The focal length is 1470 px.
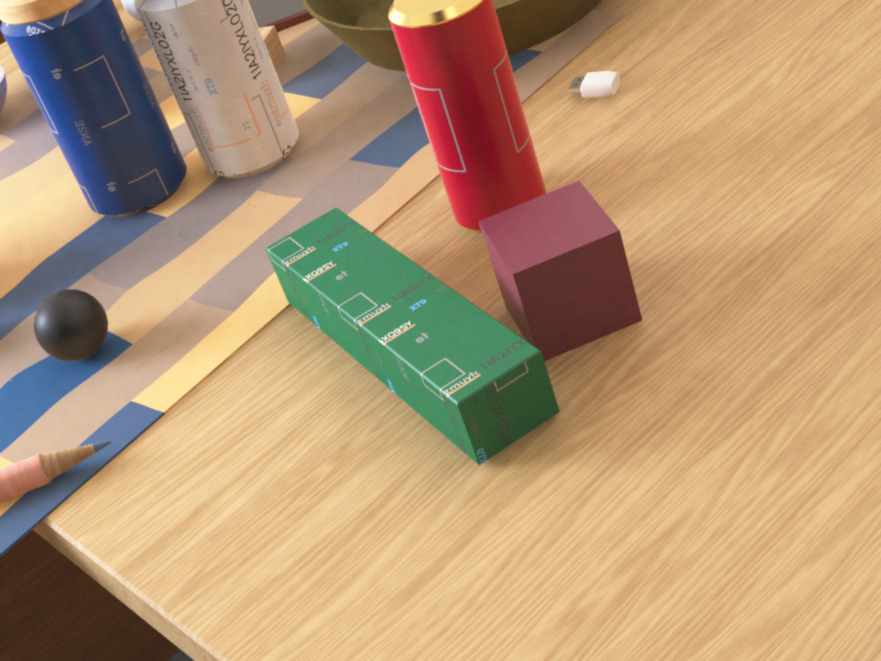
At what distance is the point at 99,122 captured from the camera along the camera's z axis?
2.912ft

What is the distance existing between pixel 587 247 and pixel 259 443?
0.186 meters

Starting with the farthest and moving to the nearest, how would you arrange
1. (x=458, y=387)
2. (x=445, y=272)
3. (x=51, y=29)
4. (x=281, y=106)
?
1. (x=281, y=106)
2. (x=51, y=29)
3. (x=445, y=272)
4. (x=458, y=387)

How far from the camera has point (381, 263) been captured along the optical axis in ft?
2.416

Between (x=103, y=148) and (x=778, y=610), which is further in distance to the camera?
(x=103, y=148)

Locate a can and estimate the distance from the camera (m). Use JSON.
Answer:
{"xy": [468, 105], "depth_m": 0.751}

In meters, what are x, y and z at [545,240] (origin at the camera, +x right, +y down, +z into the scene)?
(0.049, -0.042, 0.685)

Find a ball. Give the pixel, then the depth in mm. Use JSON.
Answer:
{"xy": [70, 324], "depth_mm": 789}

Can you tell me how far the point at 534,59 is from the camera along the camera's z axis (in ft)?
3.109

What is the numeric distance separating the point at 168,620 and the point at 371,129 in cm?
39.8

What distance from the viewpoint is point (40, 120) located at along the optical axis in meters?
1.094

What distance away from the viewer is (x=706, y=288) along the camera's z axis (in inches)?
28.01

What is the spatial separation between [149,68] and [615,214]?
47.6 centimetres

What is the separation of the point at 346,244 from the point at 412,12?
0.403ft

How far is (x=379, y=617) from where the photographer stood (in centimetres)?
60.0

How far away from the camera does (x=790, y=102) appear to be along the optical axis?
82.3 cm

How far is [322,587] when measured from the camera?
2.045 ft

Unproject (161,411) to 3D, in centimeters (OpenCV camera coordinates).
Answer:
(-14.4, 4.2, 75.5)

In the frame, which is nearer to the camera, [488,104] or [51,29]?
[488,104]
